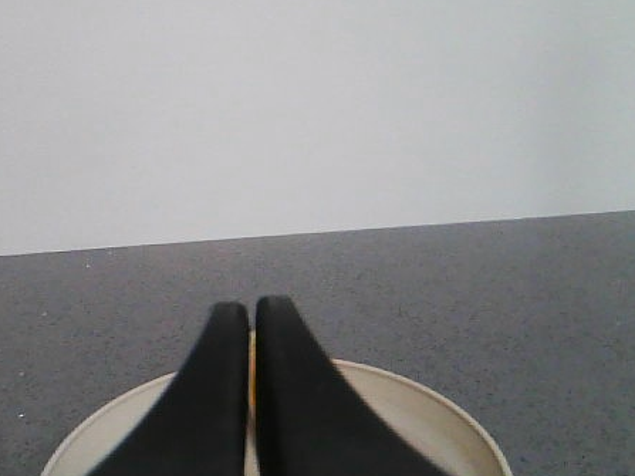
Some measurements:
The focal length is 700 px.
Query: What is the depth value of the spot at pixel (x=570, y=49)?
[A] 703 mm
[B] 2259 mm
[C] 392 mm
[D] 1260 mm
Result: A
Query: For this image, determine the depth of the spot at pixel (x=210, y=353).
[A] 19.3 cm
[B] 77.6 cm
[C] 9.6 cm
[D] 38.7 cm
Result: C
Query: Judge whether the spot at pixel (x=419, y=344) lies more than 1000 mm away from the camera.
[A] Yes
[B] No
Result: B
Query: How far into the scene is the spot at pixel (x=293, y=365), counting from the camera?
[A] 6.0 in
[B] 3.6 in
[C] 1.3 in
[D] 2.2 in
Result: B
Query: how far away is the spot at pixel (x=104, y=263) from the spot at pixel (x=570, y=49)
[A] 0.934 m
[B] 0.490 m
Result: B
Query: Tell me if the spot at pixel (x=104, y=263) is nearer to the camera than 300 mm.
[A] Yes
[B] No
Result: B
